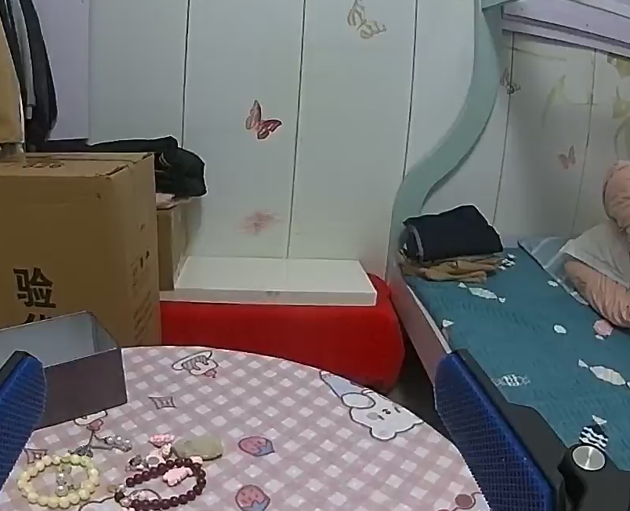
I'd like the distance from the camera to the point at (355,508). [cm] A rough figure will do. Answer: 36cm
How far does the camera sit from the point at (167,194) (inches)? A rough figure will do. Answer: 56in
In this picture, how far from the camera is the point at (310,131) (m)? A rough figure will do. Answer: 1.65m
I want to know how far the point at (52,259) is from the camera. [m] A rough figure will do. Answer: 0.97m
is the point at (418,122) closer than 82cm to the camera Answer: No
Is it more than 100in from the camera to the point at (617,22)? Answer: No
